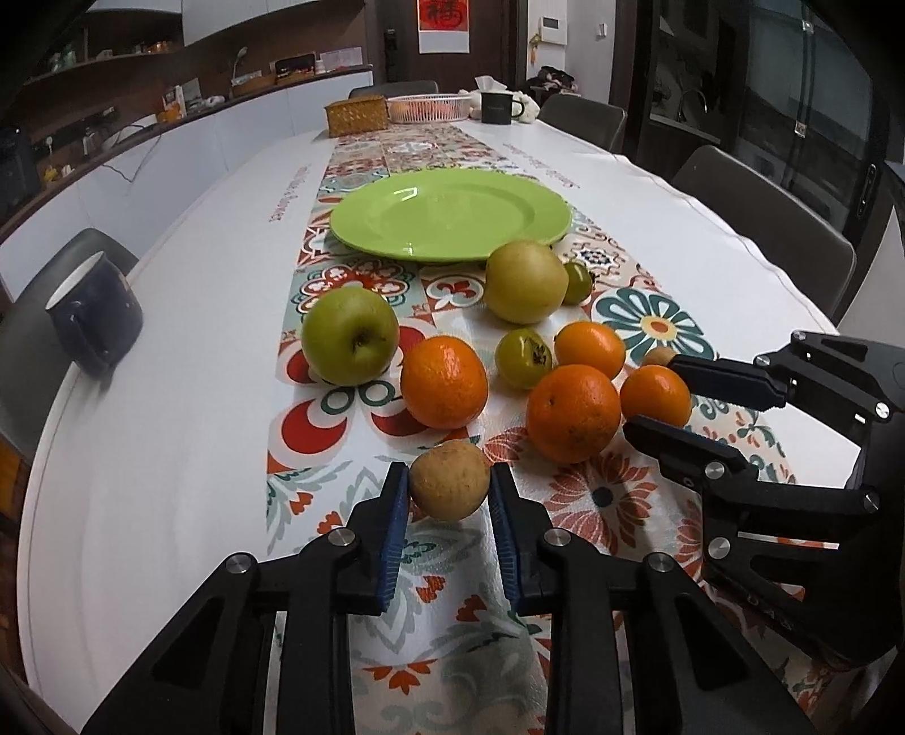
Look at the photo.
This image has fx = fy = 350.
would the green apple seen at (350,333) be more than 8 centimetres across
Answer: no
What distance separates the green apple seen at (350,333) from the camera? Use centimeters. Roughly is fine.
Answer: 15 centimetres
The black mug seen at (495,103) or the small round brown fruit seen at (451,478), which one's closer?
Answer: the small round brown fruit
